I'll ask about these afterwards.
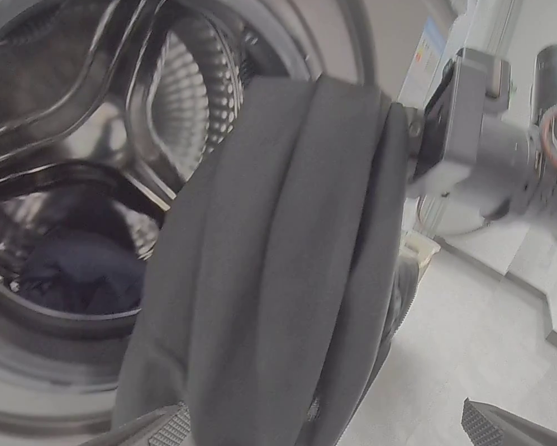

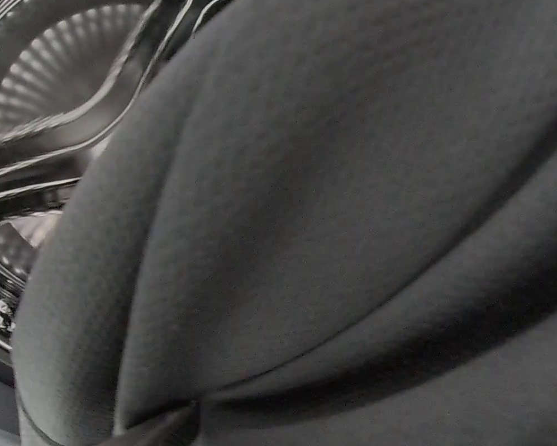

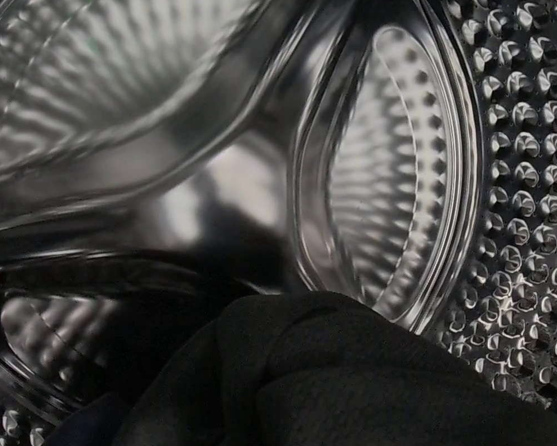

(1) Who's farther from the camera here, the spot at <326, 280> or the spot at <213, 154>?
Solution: the spot at <326, 280>
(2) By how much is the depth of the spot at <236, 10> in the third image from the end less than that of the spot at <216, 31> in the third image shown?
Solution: 0.031 m
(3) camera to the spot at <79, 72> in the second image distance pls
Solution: 0.298 m
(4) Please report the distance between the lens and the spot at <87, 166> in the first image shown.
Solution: 0.396 m
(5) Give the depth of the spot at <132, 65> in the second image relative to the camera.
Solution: 0.321 m
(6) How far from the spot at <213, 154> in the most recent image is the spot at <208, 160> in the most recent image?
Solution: 0.005 m
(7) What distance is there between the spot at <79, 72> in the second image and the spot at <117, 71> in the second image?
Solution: 0.046 m
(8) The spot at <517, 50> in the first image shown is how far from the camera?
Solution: 1.543 m
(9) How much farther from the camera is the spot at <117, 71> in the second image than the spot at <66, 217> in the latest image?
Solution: 0.138 m
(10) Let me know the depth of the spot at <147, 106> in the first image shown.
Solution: 0.413 m
